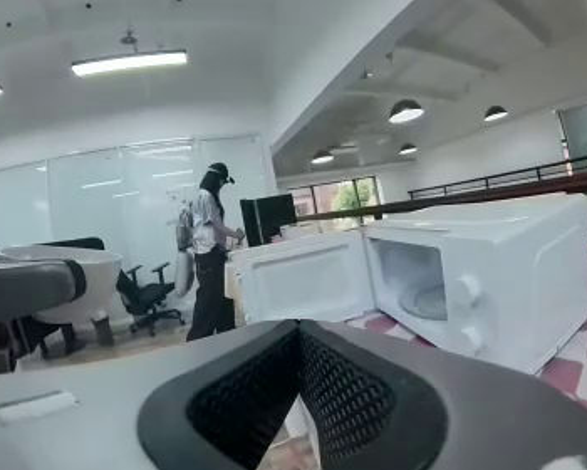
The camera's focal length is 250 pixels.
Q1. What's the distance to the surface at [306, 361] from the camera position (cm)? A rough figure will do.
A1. about 11 cm

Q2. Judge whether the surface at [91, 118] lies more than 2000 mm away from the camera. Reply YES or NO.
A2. YES

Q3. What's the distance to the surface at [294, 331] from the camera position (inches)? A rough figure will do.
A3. about 4 in

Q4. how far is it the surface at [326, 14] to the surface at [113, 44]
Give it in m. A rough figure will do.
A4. about 2.74 m

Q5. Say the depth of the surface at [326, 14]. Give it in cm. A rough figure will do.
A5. about 168 cm

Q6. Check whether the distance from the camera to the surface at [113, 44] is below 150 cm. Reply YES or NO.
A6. NO

